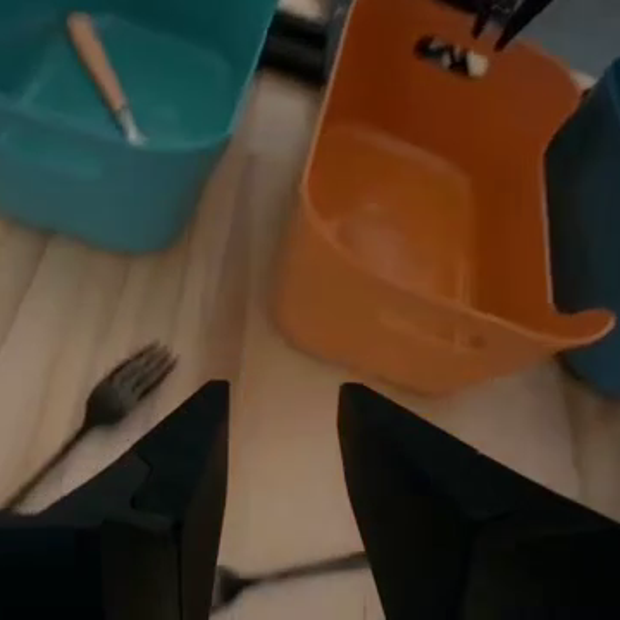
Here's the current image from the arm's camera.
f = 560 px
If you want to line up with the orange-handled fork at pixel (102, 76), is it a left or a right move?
left
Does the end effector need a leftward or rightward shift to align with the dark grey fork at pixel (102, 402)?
left
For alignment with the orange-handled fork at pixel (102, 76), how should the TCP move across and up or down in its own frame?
left: 0.125 meters, then up: 0.083 meters
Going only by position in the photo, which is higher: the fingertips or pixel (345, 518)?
the fingertips
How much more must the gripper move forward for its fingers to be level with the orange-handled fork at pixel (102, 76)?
0.388 meters
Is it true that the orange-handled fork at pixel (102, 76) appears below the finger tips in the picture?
no
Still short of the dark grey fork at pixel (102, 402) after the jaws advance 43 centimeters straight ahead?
no
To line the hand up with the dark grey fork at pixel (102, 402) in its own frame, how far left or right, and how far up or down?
left: 0.090 meters, then down: 0.098 meters
